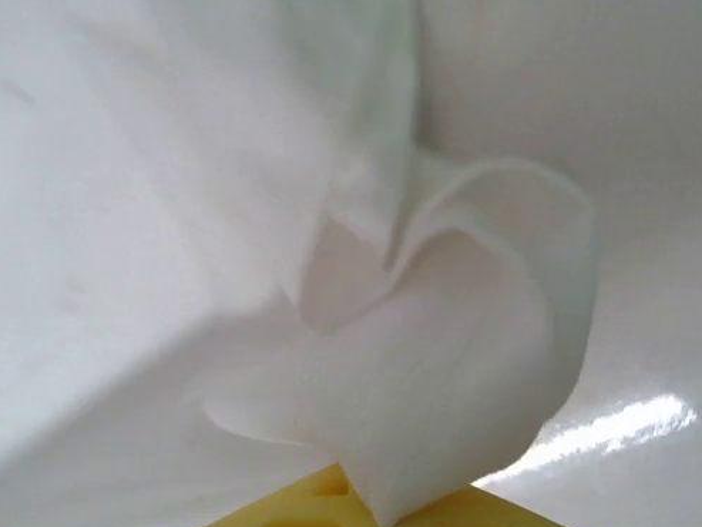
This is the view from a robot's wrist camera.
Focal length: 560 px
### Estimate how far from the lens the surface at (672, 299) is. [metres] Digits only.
0.153

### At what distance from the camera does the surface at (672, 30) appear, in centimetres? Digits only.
14.5

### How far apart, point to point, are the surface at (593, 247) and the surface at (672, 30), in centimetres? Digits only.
6.0

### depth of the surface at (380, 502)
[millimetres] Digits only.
79

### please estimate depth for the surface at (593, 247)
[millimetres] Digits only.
157

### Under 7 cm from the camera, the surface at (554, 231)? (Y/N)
N

